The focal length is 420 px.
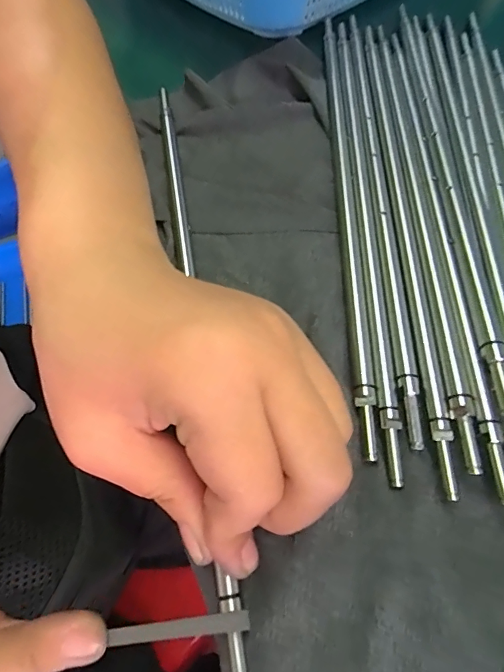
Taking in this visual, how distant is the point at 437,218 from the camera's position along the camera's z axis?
0.620ft

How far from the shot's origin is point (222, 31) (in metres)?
0.31

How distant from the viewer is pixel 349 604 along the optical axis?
12.6 centimetres

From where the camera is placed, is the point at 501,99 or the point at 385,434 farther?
the point at 501,99

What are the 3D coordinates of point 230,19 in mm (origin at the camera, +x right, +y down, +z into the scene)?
(-14, -207, 286)

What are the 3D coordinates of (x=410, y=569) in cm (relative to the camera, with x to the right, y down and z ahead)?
(4.9, 7.2, 12.6)

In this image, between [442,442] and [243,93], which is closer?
[442,442]

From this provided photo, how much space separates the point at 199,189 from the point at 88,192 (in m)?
0.07

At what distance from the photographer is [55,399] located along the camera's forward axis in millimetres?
125

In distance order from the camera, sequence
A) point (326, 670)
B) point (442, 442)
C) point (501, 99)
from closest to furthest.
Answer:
1. point (326, 670)
2. point (442, 442)
3. point (501, 99)

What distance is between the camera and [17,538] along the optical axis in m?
0.23

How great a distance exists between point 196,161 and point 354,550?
7.71 inches

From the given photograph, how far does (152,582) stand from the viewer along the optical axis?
0.40 meters

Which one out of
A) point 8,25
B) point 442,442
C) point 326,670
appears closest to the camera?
point 326,670

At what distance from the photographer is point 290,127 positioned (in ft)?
0.78

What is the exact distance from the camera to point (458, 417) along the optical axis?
14.4 cm

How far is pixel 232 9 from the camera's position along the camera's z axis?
27.8cm

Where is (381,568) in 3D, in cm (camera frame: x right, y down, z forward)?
(4.1, 7.3, 12.9)

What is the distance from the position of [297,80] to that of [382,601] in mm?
253

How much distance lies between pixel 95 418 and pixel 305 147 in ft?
0.59

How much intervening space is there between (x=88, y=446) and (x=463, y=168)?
0.20 metres

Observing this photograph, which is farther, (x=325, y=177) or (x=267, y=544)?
(x=325, y=177)
